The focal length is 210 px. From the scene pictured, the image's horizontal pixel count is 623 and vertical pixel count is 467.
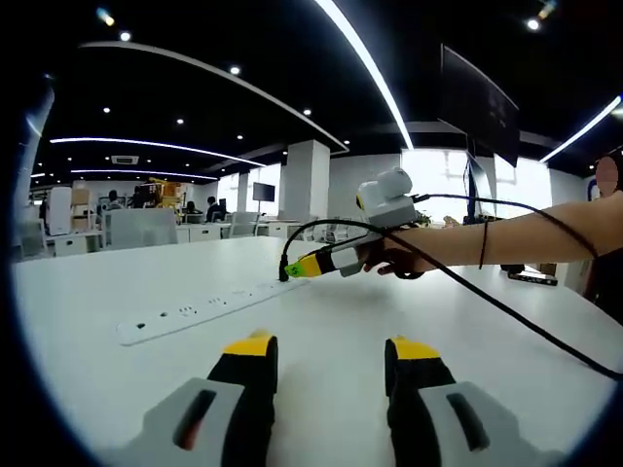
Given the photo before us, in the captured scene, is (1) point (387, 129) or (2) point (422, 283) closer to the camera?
(2) point (422, 283)

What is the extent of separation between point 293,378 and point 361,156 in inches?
215.57

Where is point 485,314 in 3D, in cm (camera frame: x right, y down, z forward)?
(19.9, 9.5, 19.1)

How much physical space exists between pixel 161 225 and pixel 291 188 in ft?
11.96

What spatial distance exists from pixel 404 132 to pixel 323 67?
1889mm

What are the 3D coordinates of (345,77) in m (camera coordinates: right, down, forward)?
(0.244, -2.332, 2.259)

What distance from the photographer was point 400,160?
14.508 ft

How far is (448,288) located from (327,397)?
11.34 inches

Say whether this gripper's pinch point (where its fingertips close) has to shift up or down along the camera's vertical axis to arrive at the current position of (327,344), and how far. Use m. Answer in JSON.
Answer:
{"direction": "down", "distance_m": 0.040}

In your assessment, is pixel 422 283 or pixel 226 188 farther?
pixel 226 188

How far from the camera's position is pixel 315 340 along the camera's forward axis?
6.59 inches

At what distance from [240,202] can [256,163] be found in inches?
48.50

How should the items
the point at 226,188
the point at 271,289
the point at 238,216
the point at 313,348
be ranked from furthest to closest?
1. the point at 226,188
2. the point at 238,216
3. the point at 271,289
4. the point at 313,348

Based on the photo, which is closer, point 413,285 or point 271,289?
point 271,289

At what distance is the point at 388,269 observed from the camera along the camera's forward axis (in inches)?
11.01

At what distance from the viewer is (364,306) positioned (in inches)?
9.51

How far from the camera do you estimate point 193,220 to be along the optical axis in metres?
3.31

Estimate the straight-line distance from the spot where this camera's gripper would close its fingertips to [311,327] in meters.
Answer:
0.08

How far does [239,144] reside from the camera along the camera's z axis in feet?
14.87

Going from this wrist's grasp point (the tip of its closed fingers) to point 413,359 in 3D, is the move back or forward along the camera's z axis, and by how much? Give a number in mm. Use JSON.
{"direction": "back", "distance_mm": 34}

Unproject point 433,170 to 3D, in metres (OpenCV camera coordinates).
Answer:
(2.330, -1.530, 3.929)

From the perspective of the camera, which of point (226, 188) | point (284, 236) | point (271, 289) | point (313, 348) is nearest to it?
point (313, 348)

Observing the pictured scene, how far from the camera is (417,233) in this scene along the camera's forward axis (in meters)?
0.24

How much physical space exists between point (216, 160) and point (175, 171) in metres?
1.56

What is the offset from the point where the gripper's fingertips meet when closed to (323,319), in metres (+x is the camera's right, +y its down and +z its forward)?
(-0.002, 0.034, 0.084)

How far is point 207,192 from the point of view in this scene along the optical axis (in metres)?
5.57

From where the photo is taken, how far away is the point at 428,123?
304.7 centimetres
